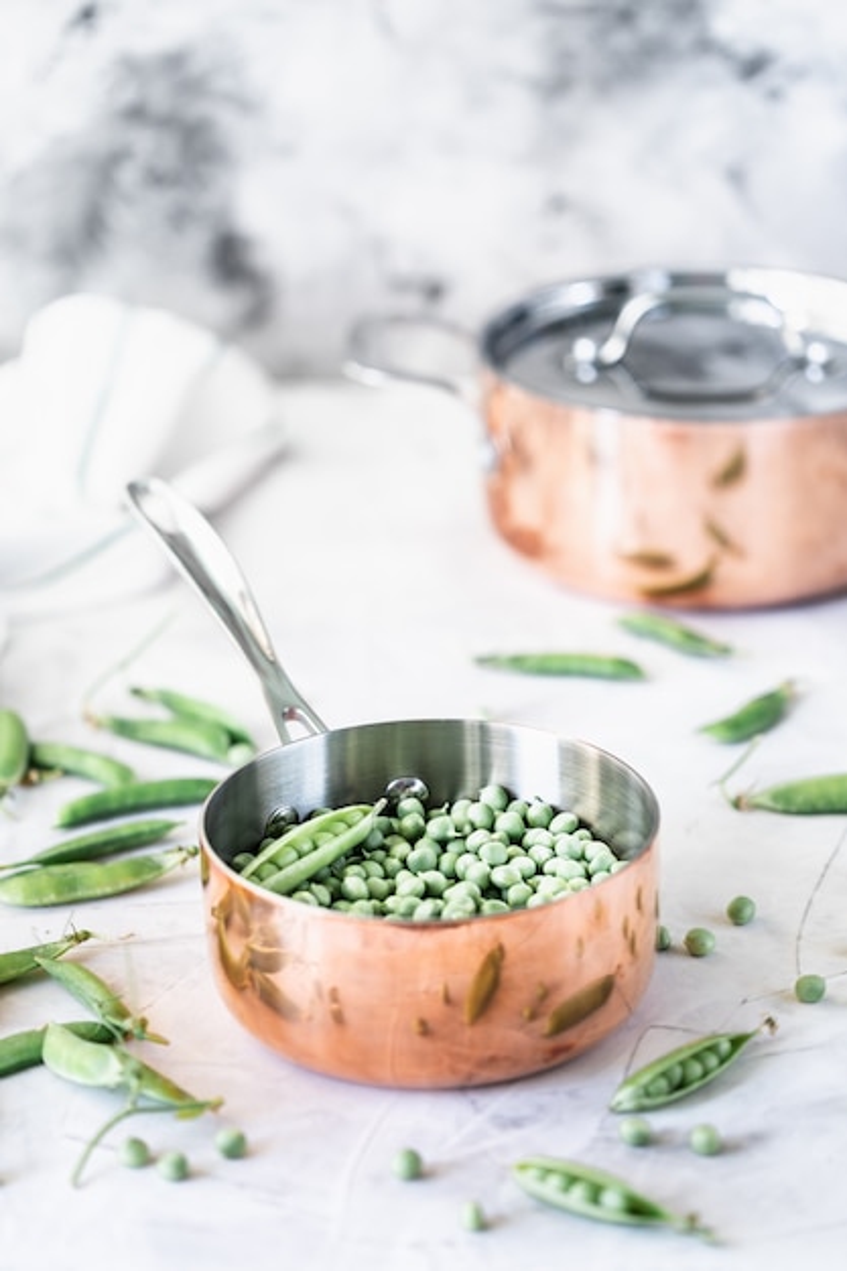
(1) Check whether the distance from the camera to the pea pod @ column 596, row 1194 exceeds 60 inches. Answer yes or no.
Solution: no
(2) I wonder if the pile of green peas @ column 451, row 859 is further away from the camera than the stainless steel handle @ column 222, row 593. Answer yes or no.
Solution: no
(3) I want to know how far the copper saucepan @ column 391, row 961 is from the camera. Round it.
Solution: It's roughly 89 centimeters from the lens.
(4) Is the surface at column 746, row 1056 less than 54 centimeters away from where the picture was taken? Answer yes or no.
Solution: no
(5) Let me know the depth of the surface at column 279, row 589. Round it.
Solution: Looks like 132 centimeters.
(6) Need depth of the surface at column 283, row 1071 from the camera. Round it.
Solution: Estimated at 94 centimeters.
